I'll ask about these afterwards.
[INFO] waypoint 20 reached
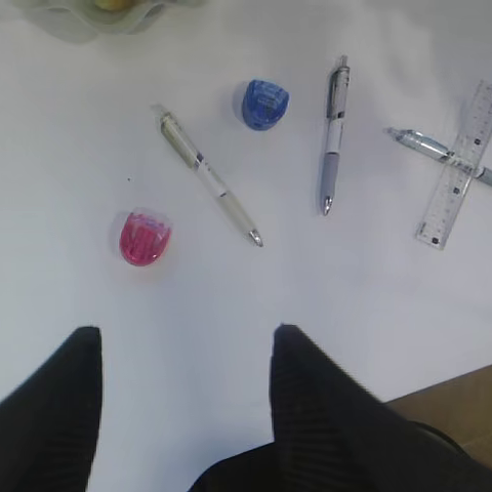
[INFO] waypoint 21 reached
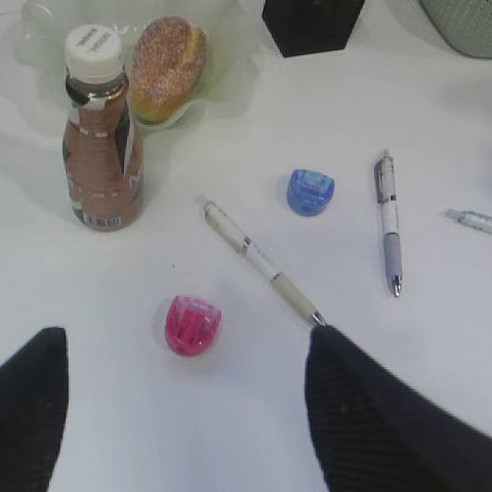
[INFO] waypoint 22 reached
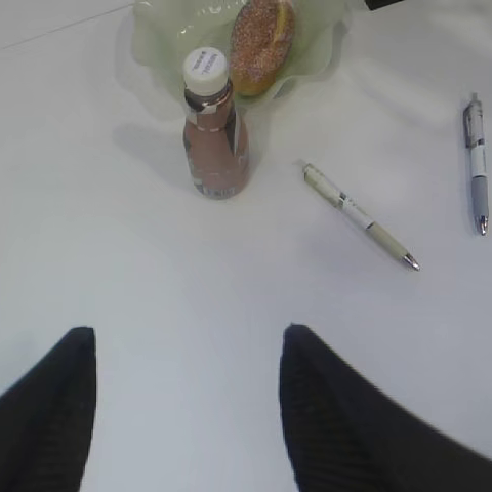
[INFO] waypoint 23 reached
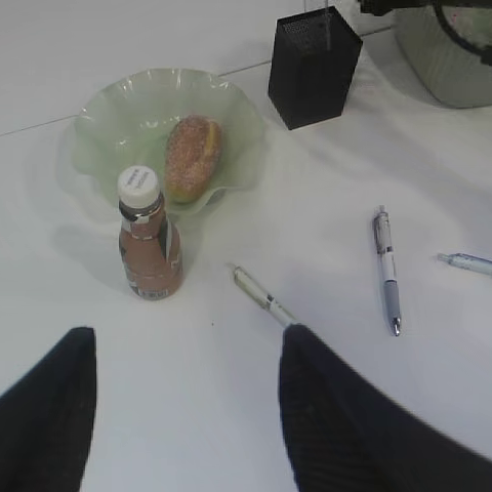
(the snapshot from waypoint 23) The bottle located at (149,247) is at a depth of 43.4 centimeters.
